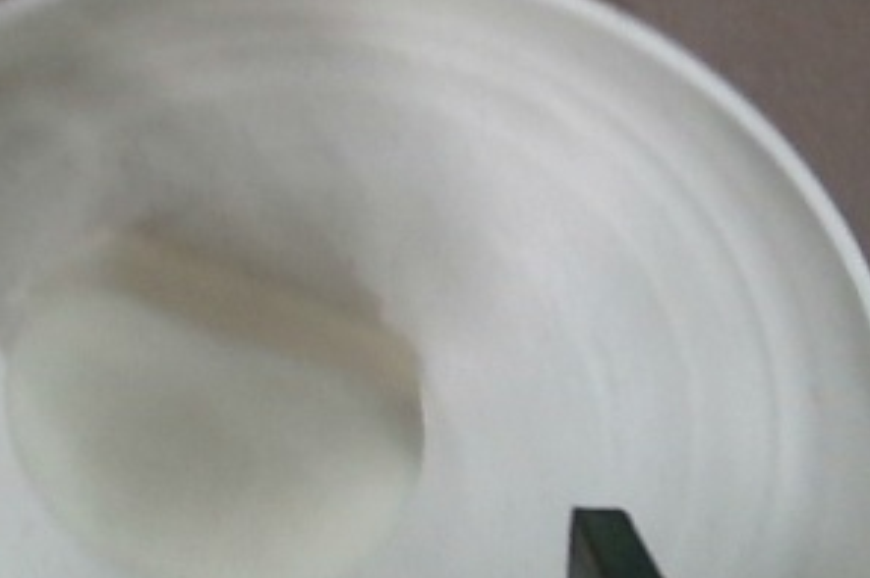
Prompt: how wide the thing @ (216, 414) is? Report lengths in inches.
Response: about 2.9 inches

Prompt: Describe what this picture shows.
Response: A blurry close-up shows a pale, rounded item with a tan band on a round whitish dish, with a dark gripper tip at the bottom edge and a brownish surface in the corner.

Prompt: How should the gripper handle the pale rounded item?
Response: Grip it gently from the sides

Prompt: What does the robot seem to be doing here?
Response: Picking up or placing a pale item

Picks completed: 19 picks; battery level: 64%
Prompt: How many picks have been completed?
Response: 19 picks

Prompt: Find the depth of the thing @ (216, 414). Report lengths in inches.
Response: about 7.7 inches

